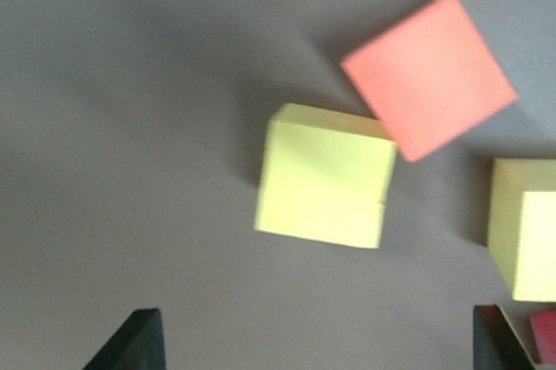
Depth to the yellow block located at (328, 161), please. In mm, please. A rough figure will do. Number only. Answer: 265
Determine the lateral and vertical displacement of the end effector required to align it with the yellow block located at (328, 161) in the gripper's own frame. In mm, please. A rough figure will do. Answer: 1 left, 29 up
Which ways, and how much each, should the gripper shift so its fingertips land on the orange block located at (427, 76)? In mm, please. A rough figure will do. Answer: 47 right, 71 up, 97 forward
